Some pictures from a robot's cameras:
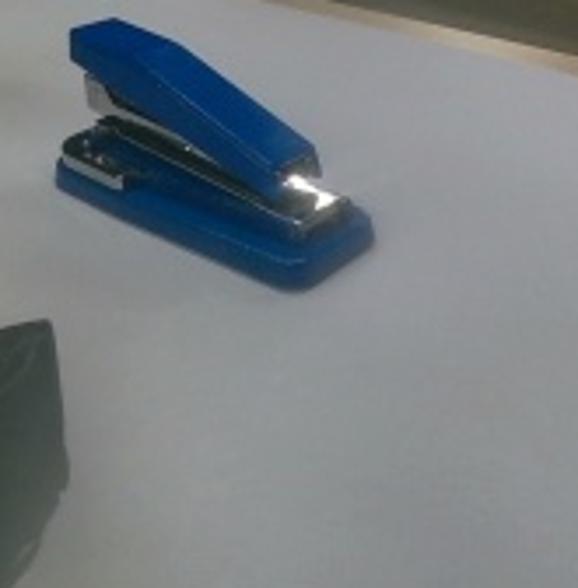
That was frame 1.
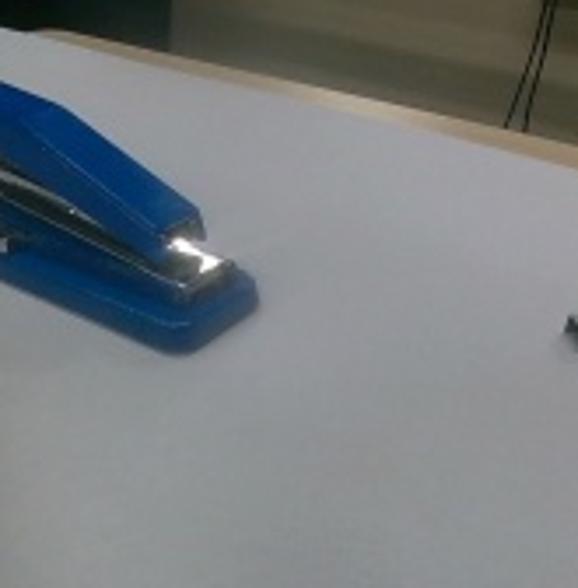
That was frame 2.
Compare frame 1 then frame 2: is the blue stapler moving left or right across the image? left
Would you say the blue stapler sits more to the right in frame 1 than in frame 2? yes
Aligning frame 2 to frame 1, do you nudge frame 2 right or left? right
